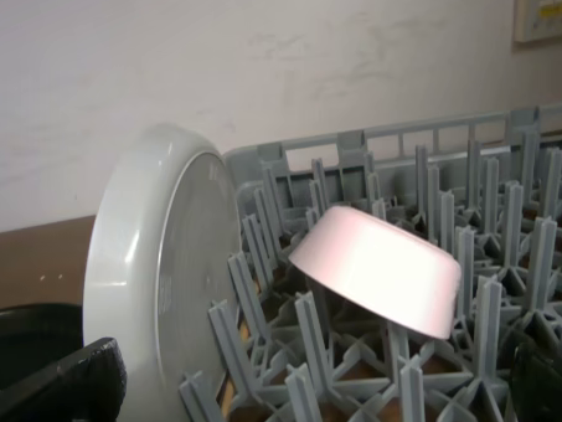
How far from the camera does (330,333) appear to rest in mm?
313

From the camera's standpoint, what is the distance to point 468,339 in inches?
11.26

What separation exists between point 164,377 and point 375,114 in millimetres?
493

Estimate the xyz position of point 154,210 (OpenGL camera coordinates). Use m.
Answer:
(-0.063, 0.000, -0.206)

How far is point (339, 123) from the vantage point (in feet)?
1.962

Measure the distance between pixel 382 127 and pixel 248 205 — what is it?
181 millimetres

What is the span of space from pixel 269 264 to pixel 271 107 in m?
0.279

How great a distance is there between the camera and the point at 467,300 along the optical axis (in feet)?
0.984

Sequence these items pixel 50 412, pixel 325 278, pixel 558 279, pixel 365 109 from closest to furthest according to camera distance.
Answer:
pixel 50 412, pixel 325 278, pixel 558 279, pixel 365 109

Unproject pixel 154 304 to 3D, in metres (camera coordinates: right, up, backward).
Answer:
(-0.061, -0.045, -0.199)

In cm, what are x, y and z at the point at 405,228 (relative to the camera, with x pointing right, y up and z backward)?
(13.5, -1.9, -42.7)

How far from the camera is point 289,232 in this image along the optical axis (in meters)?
0.466

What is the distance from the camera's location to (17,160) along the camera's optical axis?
24.52 inches

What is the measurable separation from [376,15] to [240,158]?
0.272m

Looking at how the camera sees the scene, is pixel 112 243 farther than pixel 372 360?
No

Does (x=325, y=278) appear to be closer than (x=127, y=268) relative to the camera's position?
No

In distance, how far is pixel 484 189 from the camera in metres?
0.396

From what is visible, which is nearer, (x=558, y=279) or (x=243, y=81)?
(x=558, y=279)

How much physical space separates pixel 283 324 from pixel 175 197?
0.161 meters

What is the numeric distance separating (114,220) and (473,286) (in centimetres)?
27.7

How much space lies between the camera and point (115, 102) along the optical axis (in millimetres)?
585

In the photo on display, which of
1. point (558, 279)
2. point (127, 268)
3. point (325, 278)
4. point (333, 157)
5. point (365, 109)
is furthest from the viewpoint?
point (365, 109)

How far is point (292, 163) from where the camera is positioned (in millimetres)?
498
